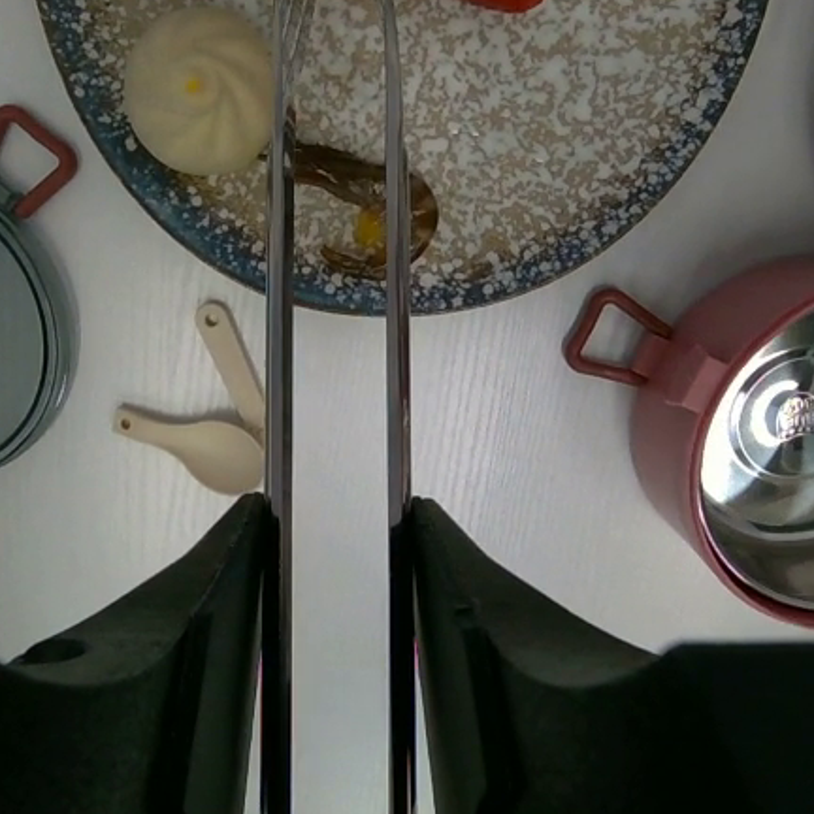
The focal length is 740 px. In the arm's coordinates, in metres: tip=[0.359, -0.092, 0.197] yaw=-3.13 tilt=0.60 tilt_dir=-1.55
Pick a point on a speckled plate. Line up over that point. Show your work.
Speckled plate: pixel (558, 115)
Going straight down, the gripper lands at: (352, 353)
Offset right in the image ≈ 0.081 m
Offset up in the image ≈ 0.100 m
Image right, in the arm's axes = (cos(yaw), sin(yaw)) = (cos(-3.13), sin(-3.13)) = (-1.000, -0.012)
Image up, in the arm's axes = (-sin(yaw), cos(yaw)) = (0.012, -1.000)
Move = offset right × image right + offset up × image up = 0.081 × (-1.000, -0.012) + 0.100 × (0.012, -1.000) = (-0.080, -0.101) m
Target = tip + move = (0.359, -0.092) + (-0.080, -0.101) = (0.279, -0.193) m
Distance to move = √((-0.080)² + (-0.101)²) = 0.129 m
Lined up before the move (within 0.02 m)? 0.129 ≥ 0.02, so no
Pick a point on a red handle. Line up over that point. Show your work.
Red handle: pixel (4, 115)
Going straight down, the gripper lands at: (352, 353)
Offset right in the image ≈ -0.145 m
Offset up in the image ≈ 0.099 m
Image right, in the arm's axes = (cos(yaw), sin(yaw)) = (cos(-3.13), sin(-3.13)) = (-1.000, -0.012)
Image up, in the arm's axes = (-sin(yaw), cos(yaw)) = (0.012, -1.000)
Move = offset right × image right + offset up × image up = -0.145 × (-1.000, -0.012) + 0.099 × (0.012, -1.000) = (0.146, -0.097) m
Target = tip + move = (0.359, -0.092) + (0.146, -0.097) = (0.505, -0.189) m
Distance to move = √(0.146² + (-0.097)²) = 0.175 m
Lined up before the move (within 0.02 m)? 0.175 ≥ 0.02, so no
